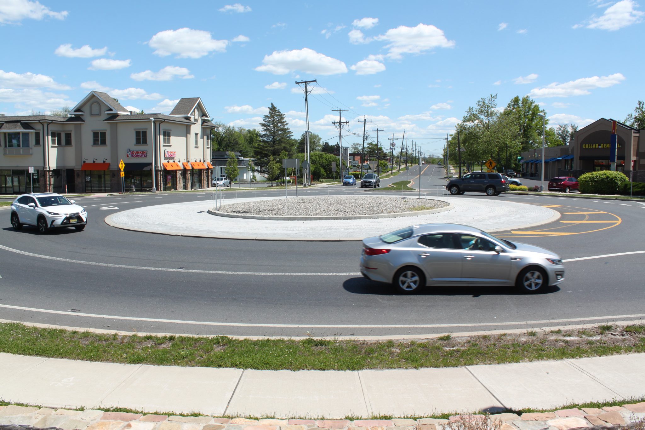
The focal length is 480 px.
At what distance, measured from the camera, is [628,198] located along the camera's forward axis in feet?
123

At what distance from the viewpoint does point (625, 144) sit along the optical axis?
62125 millimetres

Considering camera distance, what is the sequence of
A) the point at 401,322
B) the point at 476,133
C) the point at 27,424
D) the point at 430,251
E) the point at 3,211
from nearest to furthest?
the point at 27,424 < the point at 401,322 < the point at 430,251 < the point at 3,211 < the point at 476,133

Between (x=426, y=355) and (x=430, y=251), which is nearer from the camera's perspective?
(x=426, y=355)

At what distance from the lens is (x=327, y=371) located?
6.00m

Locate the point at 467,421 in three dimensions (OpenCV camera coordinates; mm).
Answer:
(1414, 2015, 4676)

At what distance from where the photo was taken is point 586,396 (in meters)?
5.37

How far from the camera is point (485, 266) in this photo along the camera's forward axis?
9766 mm

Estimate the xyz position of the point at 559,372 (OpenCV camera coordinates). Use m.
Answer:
(2.96, 1.97, 5.96)

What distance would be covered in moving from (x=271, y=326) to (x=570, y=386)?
4371mm

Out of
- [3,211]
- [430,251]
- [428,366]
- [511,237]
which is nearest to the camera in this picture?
[428,366]

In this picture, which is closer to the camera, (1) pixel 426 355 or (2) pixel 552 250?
(1) pixel 426 355

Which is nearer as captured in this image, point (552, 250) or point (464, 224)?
point (552, 250)

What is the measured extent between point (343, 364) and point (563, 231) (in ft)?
53.6

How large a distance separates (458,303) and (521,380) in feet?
11.6

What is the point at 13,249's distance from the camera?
52.2 ft

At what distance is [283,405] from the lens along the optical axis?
5.23 metres

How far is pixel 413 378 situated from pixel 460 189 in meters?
38.5

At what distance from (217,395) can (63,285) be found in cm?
712

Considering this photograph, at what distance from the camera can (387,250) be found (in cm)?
988

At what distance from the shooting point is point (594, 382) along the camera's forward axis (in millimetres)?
5684

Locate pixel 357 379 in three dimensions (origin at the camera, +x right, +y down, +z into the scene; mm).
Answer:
(427, 1999, 5820)

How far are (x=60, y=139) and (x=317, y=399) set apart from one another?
59469 millimetres
